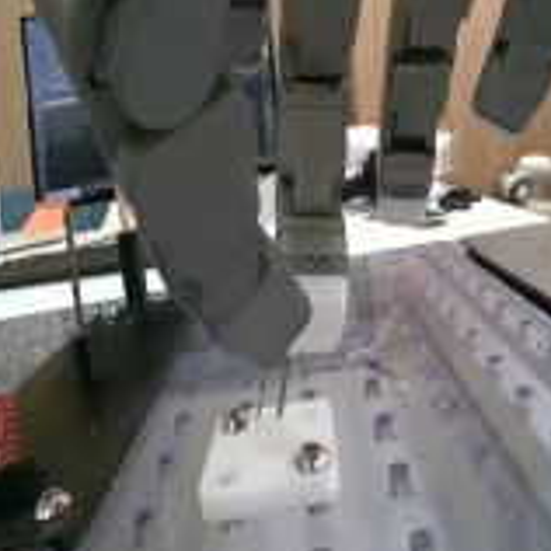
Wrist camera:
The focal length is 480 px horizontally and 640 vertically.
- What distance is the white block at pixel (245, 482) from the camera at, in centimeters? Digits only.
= 13.7
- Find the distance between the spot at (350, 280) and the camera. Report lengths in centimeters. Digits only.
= 31.2
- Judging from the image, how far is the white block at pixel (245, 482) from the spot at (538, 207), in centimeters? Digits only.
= 256.8
